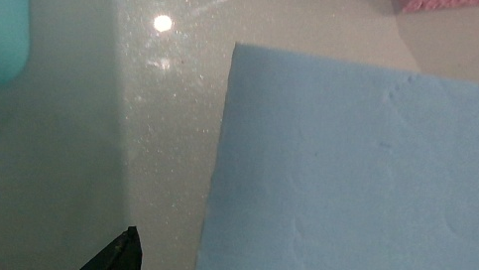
the 3d offset from hand to the block at (386, 223) in hand frame
A rough figure will do.
Answer:
right by 1 centimetre, then up by 3 centimetres, then back by 3 centimetres
